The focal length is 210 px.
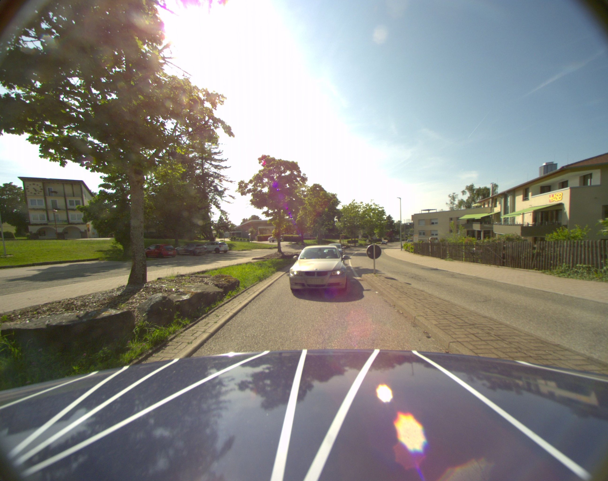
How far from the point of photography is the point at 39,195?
141 feet

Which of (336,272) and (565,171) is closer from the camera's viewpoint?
(336,272)

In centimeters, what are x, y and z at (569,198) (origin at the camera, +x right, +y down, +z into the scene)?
(2379, -403, 1922)

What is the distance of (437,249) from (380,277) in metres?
10.8

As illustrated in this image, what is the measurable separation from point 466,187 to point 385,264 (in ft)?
229

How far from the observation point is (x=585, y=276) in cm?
709

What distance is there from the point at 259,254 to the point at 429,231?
47.6 meters

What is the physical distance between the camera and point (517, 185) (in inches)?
1101

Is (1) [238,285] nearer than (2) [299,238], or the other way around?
(1) [238,285]

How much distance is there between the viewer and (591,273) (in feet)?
22.7

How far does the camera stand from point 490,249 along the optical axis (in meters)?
11.0

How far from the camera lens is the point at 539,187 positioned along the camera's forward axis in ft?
85.0

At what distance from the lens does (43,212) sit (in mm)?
43136

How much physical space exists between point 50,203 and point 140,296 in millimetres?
62787

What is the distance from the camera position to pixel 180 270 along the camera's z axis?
1387 cm

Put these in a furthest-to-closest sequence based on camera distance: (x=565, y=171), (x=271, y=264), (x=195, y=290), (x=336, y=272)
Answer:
1. (x=565, y=171)
2. (x=271, y=264)
3. (x=336, y=272)
4. (x=195, y=290)

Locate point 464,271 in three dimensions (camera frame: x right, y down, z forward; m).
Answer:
(7.69, 1.39, 10.29)

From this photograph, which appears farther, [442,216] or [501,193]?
[442,216]

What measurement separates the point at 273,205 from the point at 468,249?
13258 mm

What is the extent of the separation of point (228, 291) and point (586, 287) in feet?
34.9

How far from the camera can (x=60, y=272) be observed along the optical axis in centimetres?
1405

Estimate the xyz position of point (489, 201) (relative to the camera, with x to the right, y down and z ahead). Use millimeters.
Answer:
(38994, -8750, 45223)

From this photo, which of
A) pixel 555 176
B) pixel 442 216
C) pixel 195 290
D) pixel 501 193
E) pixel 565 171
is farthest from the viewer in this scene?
pixel 442 216
